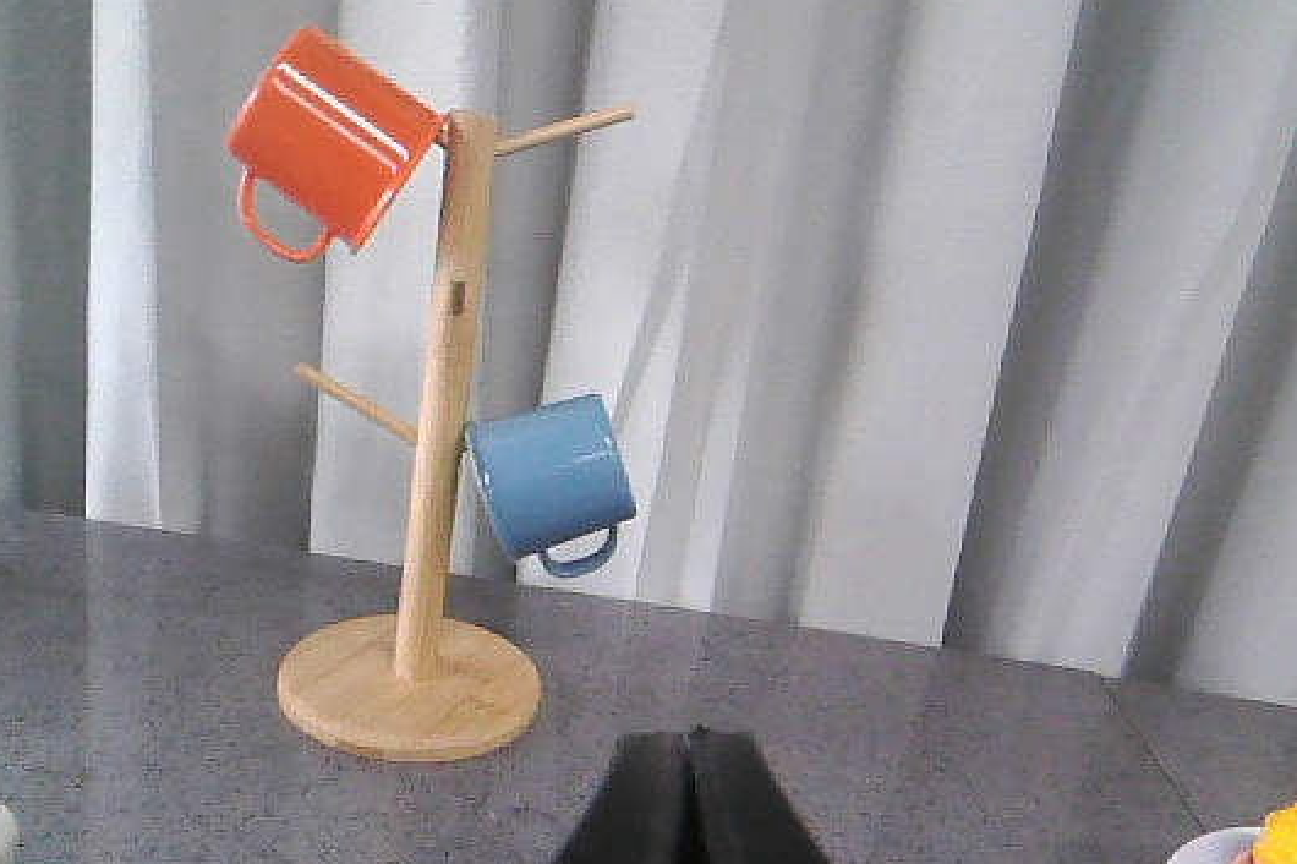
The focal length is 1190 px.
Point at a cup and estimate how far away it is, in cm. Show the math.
Position in the image: (546, 466)
Opposite edges: (488, 511), (623, 469)
Span in pixels = sqrt((623 - 488)^2 + (511 - 469)^2) = 141 px
True span ≈ 6.6 cm
Distance = focal length * true span / span in pixels = 1190 * 6.6 / 141 = 55.7 cm
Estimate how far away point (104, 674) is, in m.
0.591
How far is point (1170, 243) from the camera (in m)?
0.673
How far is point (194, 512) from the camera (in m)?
0.755
